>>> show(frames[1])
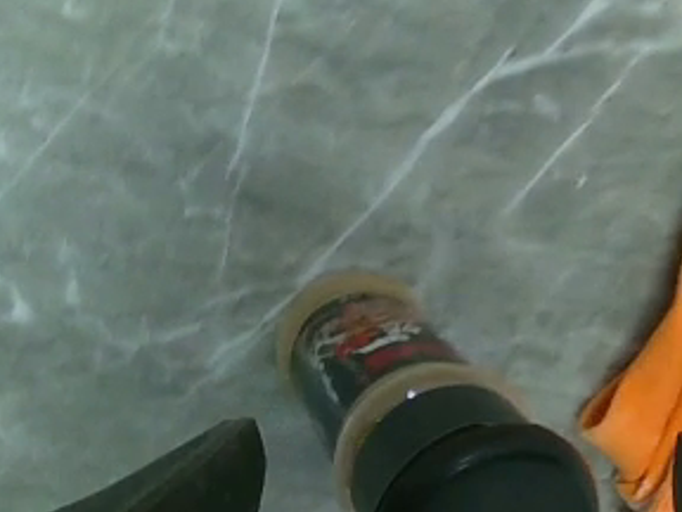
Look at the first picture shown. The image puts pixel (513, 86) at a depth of 9.6 inches.
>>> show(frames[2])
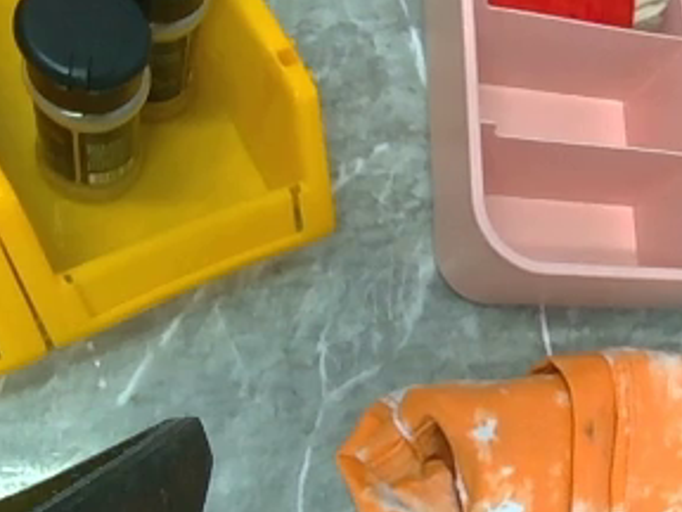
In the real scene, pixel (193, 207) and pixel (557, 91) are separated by 7.5 inches, point to point.
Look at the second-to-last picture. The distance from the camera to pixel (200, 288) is 9.3 inches.
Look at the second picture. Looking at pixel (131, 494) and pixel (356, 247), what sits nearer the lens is pixel (131, 494).
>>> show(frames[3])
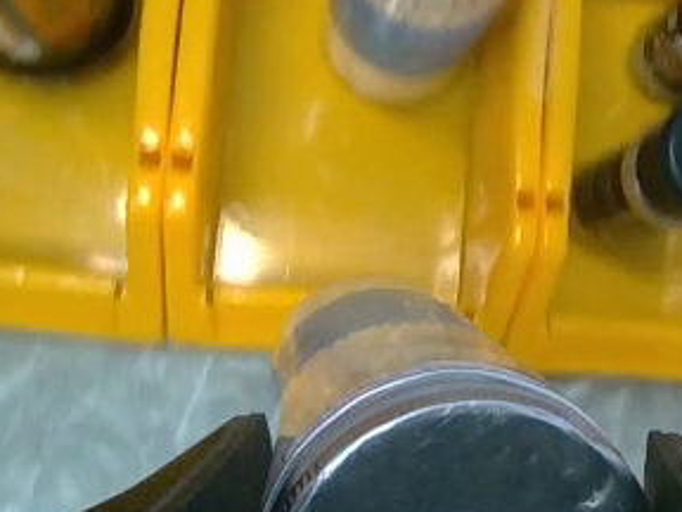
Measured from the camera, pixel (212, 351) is 14.8 inches away.
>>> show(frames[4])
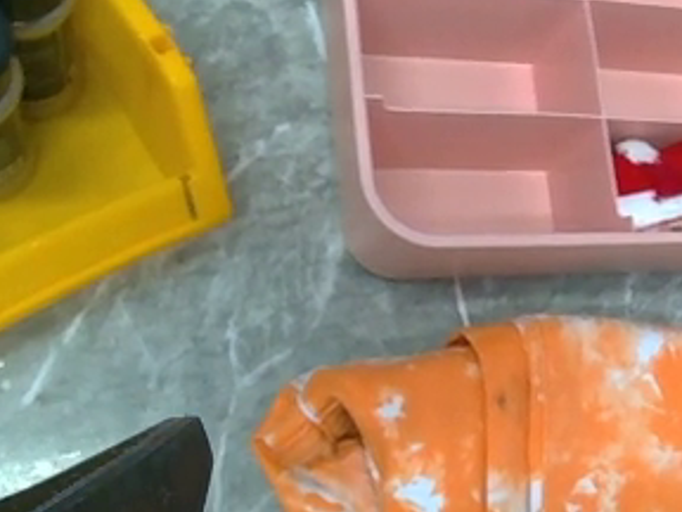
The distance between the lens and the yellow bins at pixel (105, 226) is 14.9 inches.
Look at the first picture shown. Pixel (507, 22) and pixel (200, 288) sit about 4.0 inches from each other.
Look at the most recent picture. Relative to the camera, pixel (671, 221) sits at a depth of 16.1 inches.
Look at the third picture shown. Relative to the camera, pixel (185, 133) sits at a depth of 12.0 inches.
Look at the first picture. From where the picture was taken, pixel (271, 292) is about 9.5 inches away.
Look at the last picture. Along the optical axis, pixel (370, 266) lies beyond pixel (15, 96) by 3.1 inches.
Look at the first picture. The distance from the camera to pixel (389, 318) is 8.3 inches.
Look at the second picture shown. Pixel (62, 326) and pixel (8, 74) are 4.9 inches apart.
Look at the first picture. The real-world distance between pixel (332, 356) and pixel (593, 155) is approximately 3.9 inches.
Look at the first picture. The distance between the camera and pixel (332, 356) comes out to 8.1 inches.
